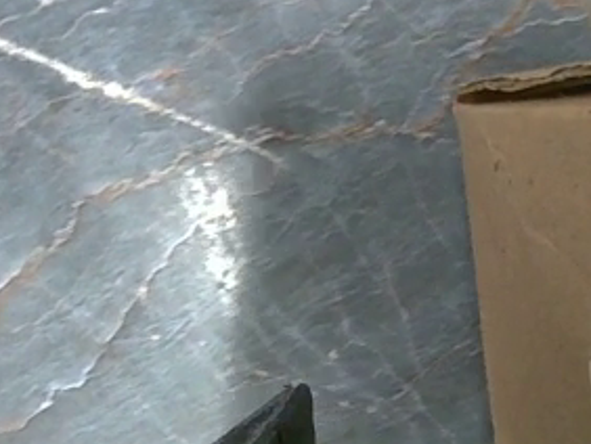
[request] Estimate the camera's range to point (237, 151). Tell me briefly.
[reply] From the viewpoint of this photo, point (237, 151) is 17 cm away.
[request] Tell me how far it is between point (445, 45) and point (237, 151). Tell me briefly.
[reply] Between point (445, 45) and point (237, 151), the distance is 5 cm.
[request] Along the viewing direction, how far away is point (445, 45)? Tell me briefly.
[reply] Point (445, 45) has a depth from the camera of 16 cm.
